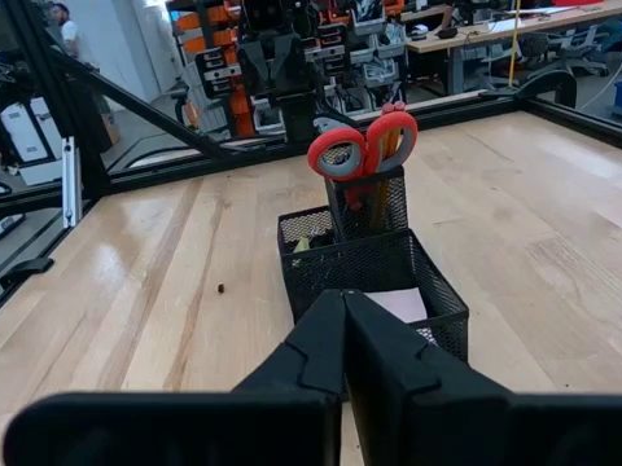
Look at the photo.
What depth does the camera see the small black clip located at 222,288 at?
roughly 39 cm
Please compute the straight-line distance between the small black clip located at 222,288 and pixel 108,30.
roughly 464 cm
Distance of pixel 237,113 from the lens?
roughly 234 cm
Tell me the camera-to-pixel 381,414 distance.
roughly 7 cm
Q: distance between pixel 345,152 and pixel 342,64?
roughly 27 cm
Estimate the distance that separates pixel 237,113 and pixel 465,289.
roughly 220 cm
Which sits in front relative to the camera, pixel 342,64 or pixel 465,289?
pixel 465,289
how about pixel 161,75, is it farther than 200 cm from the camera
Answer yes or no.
yes
